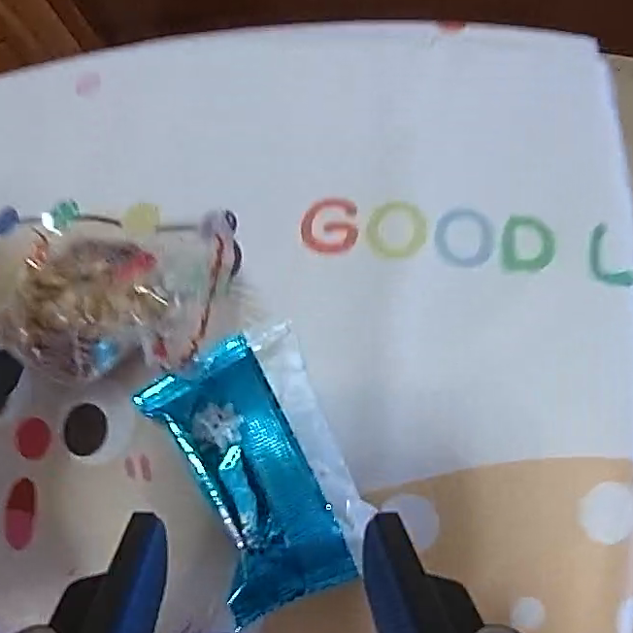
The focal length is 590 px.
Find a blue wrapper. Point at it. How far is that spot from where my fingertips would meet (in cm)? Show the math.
Where the fingertips would meet: pixel (268, 537), depth ≈ 12.9 cm
Blue wrapper: pixel (290, 510), depth ≈ 15.0 cm
Forward = object depth - fingertip depth = 15.0 - 12.9 = 2.1 cm
Right of the fingertips ≈ 0.6 cm
Down from the fingertips ≈ -0.2 cm
Total distance = √(forward² + right² + down²) = √(2.1² + 0.6² + (-0.2)²) = 2.2 cm
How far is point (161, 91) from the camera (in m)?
0.220
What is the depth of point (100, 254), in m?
0.182
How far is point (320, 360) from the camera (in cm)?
17.8
